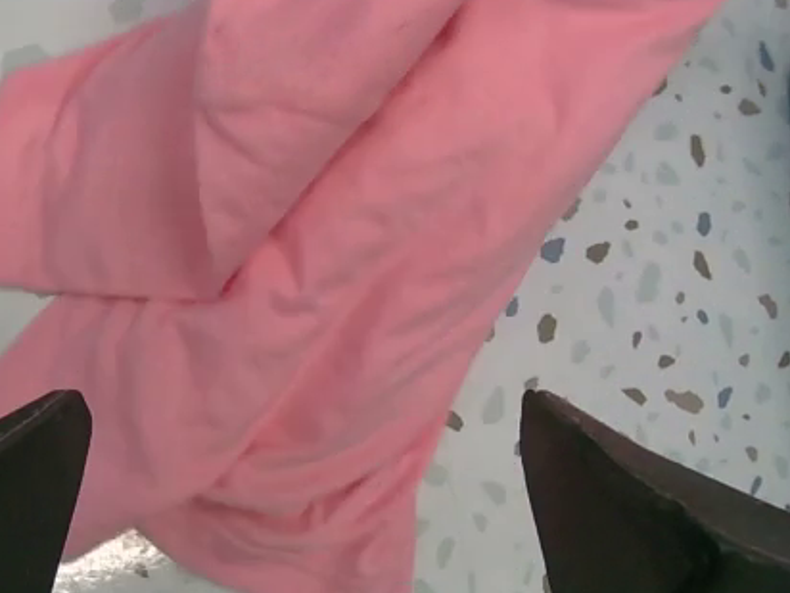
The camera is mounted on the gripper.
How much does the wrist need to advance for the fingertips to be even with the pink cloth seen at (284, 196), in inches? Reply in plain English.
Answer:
Along the gripper's pointing direction, the pink cloth seen at (284, 196) lies ahead of the fingertips by 4.9 in.
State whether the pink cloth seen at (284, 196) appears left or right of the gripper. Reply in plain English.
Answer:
In the photo, the pink cloth seen at (284, 196) is found to the left of the gripper.
